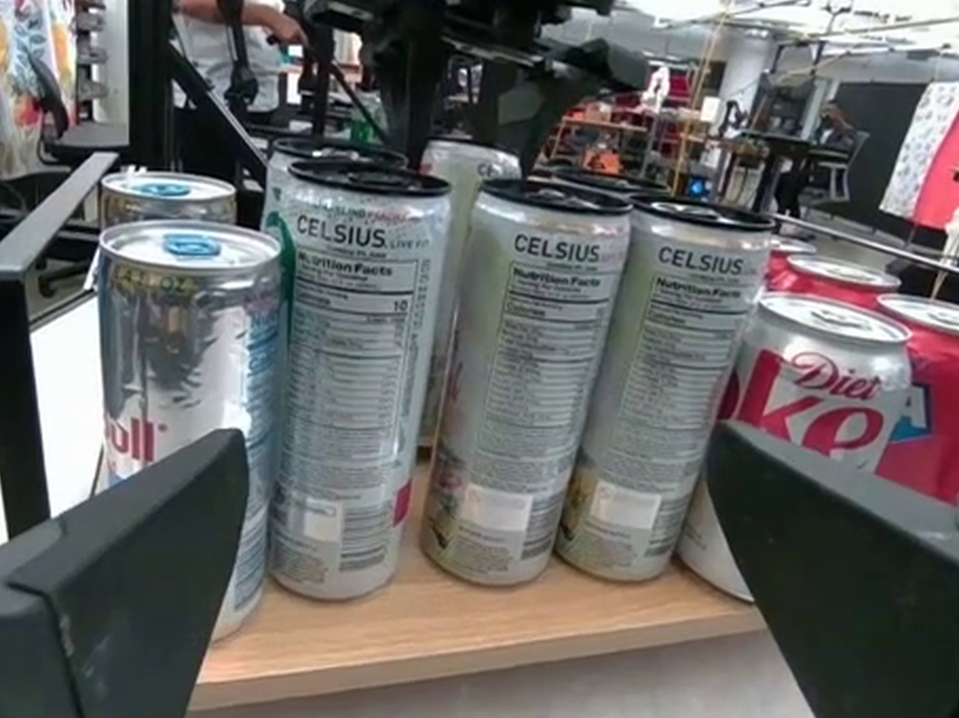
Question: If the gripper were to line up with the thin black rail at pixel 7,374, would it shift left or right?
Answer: left

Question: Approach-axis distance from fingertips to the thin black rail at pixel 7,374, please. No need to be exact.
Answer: 0.06m

